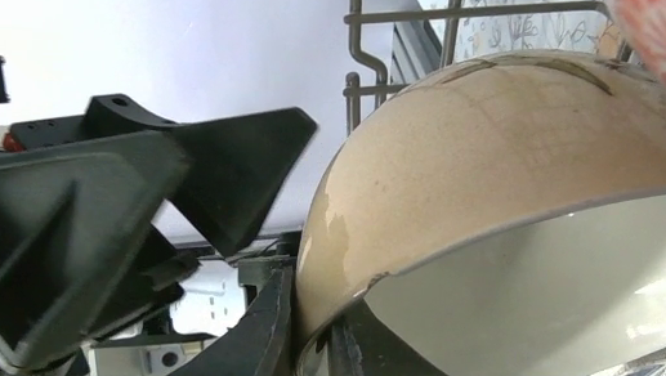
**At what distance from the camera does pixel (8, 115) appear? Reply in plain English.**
Pixel (8, 115) lies at roughly 57.6 centimetres from the camera.

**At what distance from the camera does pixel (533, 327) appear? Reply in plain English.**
Pixel (533, 327) lies at roughly 18.2 centimetres from the camera.

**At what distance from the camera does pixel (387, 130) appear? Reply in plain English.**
Pixel (387, 130) lies at roughly 11.4 centimetres from the camera.

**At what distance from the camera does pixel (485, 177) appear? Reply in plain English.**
Pixel (485, 177) lies at roughly 9.3 centimetres from the camera.

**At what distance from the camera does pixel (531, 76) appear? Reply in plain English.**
Pixel (531, 76) lies at roughly 11.0 centimetres from the camera.

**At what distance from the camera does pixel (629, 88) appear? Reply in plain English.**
Pixel (629, 88) lies at roughly 10.7 centimetres from the camera.

